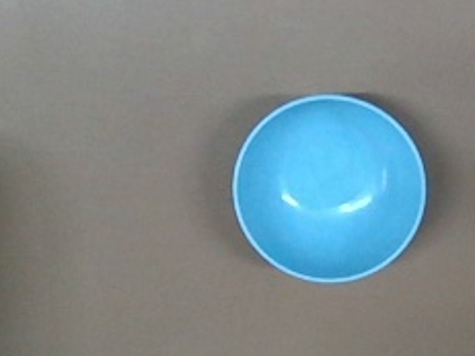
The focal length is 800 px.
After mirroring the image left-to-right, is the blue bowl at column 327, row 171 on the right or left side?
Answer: Left.
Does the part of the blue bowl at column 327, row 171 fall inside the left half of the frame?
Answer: No.
